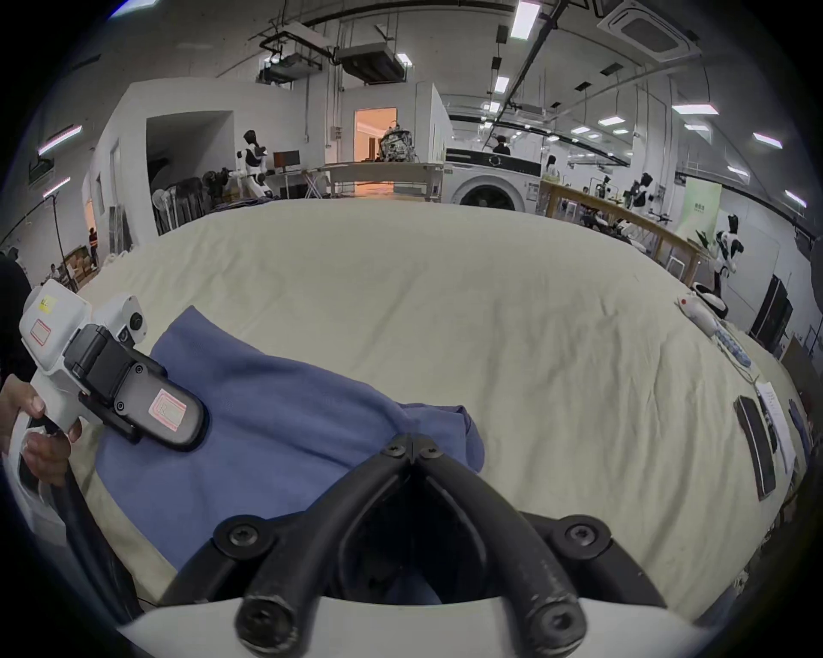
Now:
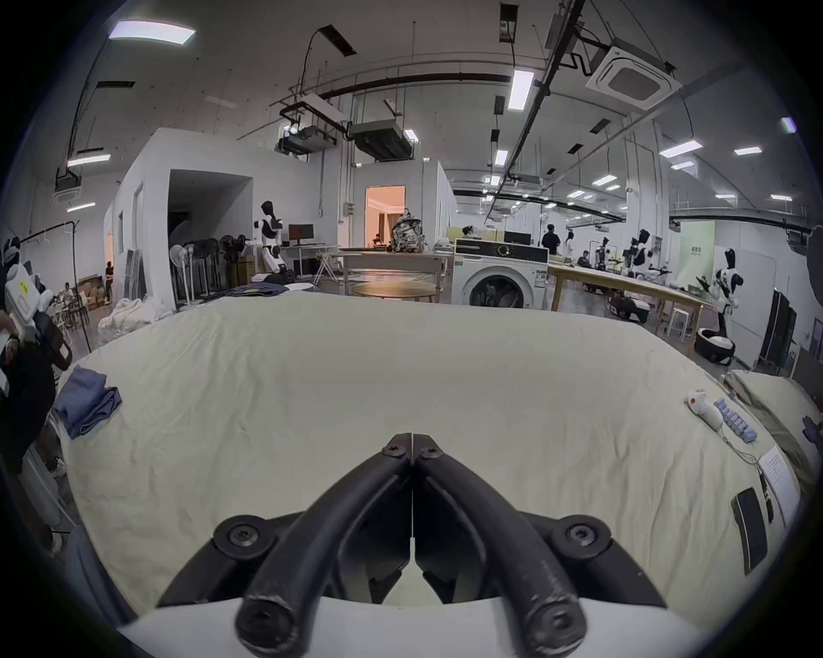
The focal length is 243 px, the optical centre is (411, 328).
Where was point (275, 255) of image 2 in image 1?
[261, 182]
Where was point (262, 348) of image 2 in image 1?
[245, 234]
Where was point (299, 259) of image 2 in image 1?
[286, 186]
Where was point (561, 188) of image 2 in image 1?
[565, 123]
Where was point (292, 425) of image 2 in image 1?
[266, 272]
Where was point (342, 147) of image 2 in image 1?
[328, 72]
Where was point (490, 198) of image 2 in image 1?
[489, 125]
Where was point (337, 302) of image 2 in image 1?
[322, 202]
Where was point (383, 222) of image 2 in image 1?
[373, 146]
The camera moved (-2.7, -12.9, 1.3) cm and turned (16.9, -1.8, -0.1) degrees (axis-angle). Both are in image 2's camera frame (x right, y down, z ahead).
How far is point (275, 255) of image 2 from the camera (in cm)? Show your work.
Same point in image 1: (261, 182)
Lens distortion: too large to triangulate
Depth by eye ≈ 346.1 cm
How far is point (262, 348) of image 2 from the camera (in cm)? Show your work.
Same point in image 1: (245, 234)
Lens distortion: too large to triangulate
Depth by eye ≈ 52.2 cm
